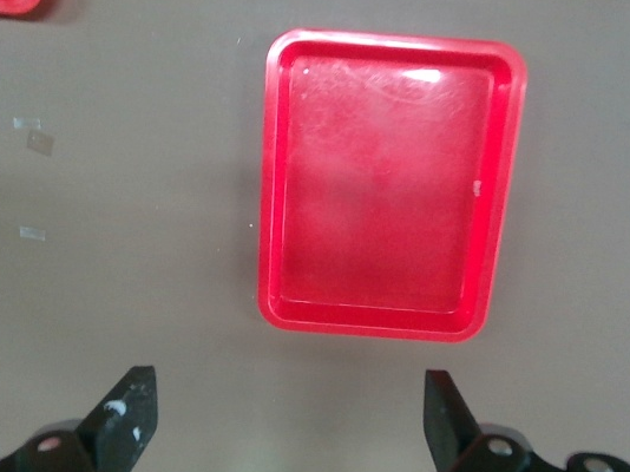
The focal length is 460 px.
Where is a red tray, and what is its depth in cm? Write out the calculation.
Location: (391, 131)
Opposite edges: (379, 335), (398, 35)
Apparent size = √((398 − 379)² + (335 − 35)²) = 301 px
True size ≈ 33.2 cm
Distance = focal length × true size / apparent size = 460 × 33.2 / 301 = 50.7 cm
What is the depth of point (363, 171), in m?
0.517
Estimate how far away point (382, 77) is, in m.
0.492
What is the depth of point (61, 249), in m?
0.553
